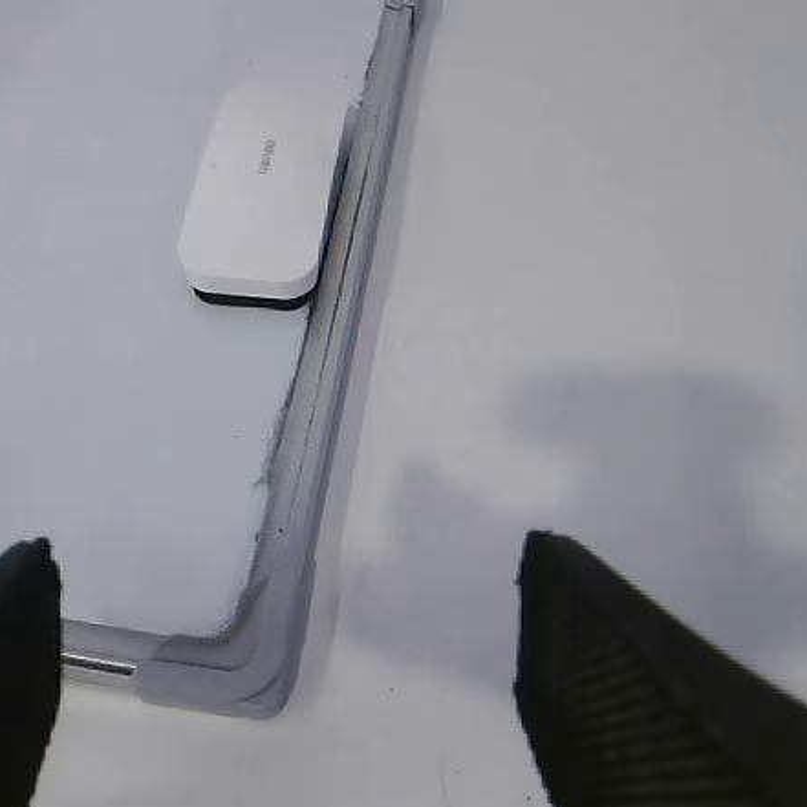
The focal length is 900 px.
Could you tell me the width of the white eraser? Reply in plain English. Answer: My estimate is 6.4 centimeters.
